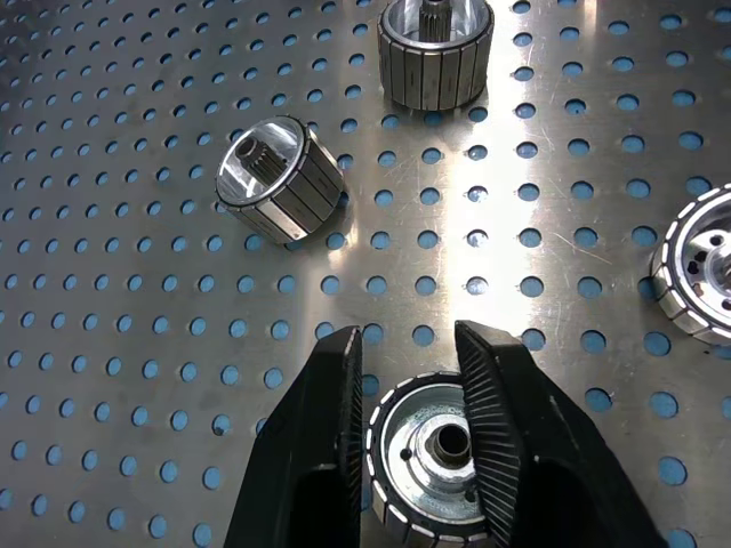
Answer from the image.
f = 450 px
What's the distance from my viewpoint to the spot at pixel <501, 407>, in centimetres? 7.1 cm from the camera.
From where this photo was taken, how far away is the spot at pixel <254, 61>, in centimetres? The depth is 19.1 cm.
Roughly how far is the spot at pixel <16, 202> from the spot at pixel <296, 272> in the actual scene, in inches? Close to 5.9 in.
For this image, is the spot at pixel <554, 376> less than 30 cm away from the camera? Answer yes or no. Yes.
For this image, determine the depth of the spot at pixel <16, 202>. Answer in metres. Around 0.202 m.
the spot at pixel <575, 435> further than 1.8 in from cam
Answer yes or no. Yes.
